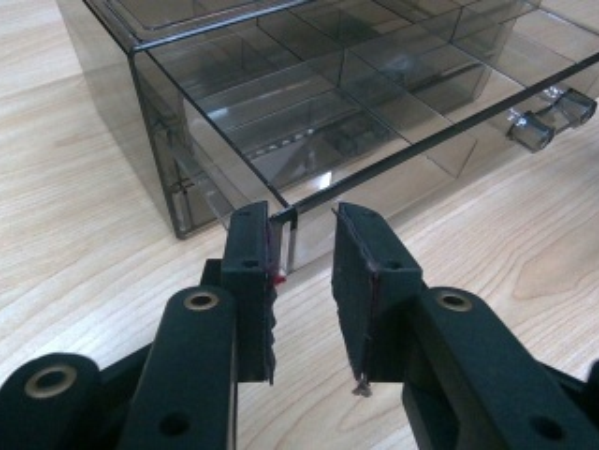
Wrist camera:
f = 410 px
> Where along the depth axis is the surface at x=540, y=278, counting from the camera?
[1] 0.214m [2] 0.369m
1
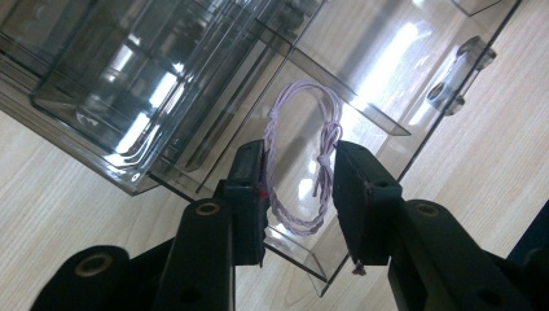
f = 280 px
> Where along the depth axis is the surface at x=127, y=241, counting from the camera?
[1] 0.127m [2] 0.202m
2
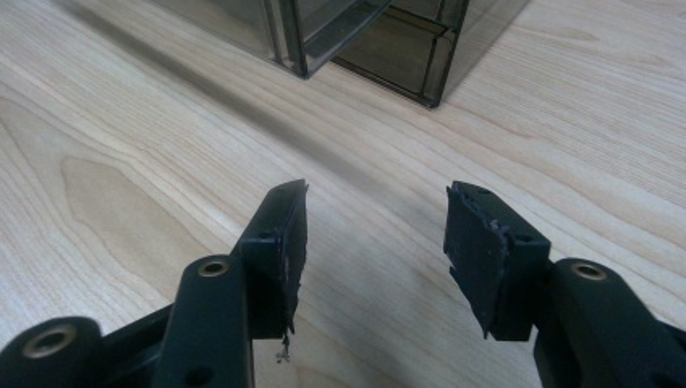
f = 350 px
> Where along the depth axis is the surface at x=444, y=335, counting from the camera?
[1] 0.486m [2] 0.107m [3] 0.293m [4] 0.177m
2
